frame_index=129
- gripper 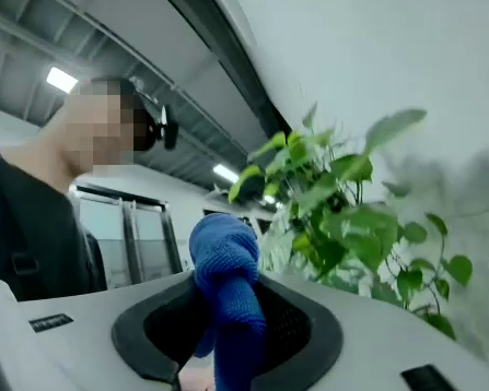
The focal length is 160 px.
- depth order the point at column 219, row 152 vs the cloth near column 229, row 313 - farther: point at column 219, row 152
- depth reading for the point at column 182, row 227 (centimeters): 326
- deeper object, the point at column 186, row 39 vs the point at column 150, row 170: point at column 150, row 170
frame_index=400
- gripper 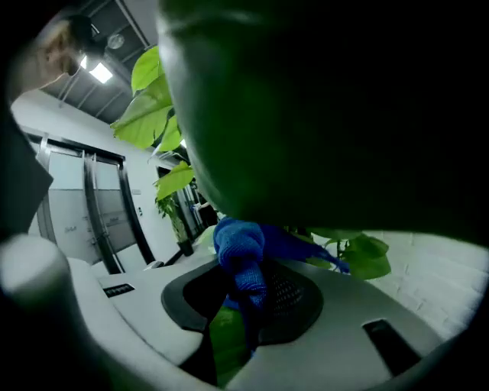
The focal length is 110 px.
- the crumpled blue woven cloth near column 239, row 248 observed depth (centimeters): 8
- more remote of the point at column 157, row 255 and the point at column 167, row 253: point at column 167, row 253
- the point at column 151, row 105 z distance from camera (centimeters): 12
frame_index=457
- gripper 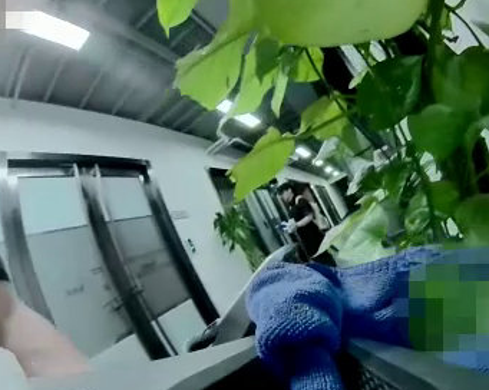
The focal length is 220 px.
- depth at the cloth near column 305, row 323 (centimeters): 7
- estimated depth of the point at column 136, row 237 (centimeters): 248
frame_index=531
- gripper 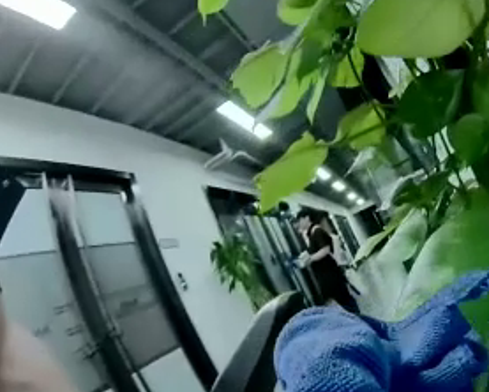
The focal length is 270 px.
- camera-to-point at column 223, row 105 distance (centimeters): 364
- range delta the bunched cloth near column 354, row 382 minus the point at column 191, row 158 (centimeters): -427
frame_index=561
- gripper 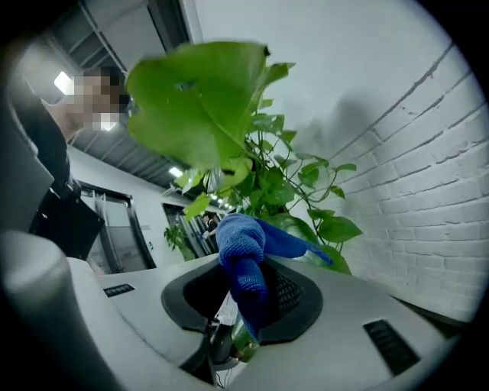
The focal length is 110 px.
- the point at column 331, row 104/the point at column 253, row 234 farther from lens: point at column 331, row 104
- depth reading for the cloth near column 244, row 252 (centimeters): 8
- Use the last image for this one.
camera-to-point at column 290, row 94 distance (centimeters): 44
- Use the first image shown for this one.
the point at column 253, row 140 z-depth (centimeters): 317
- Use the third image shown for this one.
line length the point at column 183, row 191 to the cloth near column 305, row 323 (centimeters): 344
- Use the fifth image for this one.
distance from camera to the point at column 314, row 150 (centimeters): 53
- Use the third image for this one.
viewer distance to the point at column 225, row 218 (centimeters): 319
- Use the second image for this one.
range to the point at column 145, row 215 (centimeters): 214
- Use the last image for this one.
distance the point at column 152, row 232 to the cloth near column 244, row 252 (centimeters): 335
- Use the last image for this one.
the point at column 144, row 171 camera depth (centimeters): 275
